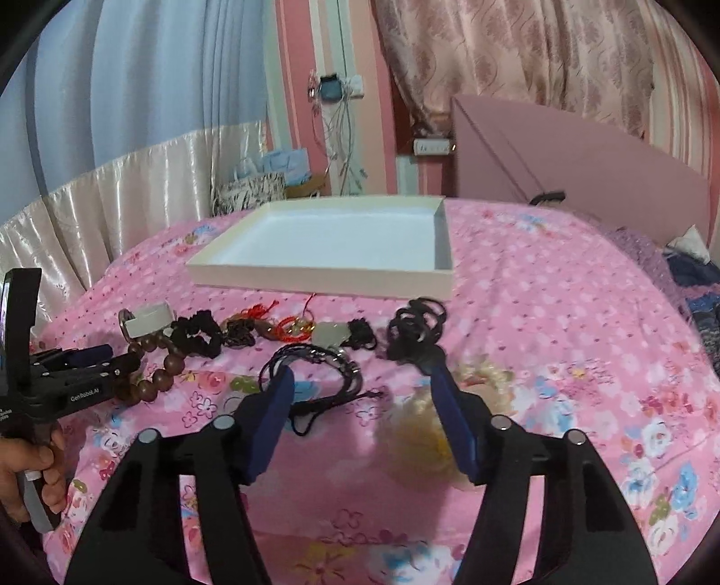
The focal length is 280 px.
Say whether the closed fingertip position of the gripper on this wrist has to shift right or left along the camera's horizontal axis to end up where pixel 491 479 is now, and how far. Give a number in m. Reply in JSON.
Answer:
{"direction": "right", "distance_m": 0.032}

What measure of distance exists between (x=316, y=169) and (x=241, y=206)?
474 mm

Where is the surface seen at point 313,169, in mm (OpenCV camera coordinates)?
(-204, -544, 1105)

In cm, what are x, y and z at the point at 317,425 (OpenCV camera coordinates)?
(-2.8, 8.3, 16.3)

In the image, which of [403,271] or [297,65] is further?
[297,65]

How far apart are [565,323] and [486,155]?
0.892 m

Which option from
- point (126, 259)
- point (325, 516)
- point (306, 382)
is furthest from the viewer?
point (126, 259)

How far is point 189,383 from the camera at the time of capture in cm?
19.4

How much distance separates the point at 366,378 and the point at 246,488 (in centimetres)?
11.3

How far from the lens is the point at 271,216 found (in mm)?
488

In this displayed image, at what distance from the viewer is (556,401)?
148 mm

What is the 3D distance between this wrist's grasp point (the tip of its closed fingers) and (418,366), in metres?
0.080

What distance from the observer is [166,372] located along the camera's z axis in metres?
0.190

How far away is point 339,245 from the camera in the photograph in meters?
0.371

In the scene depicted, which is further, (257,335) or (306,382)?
(257,335)

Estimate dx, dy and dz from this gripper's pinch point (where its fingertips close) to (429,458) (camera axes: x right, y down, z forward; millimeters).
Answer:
(38, 55, 4)

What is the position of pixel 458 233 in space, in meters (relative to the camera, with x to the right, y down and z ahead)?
(0.138, -0.088, 0.368)

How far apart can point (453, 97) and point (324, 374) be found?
1055 millimetres

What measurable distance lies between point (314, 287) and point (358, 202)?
0.235 metres

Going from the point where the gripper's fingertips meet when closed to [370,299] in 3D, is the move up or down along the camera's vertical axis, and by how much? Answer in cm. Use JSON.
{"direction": "up", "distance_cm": 3.3}

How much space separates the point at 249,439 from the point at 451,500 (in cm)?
11.4

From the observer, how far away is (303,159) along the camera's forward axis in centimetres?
104.8

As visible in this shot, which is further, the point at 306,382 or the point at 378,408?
the point at 306,382

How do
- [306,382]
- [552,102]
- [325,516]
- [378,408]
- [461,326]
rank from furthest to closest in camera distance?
1. [552,102]
2. [461,326]
3. [306,382]
4. [378,408]
5. [325,516]

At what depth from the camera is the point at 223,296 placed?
29.9 centimetres

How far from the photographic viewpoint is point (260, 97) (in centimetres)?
90.7

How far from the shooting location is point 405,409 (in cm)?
16.8
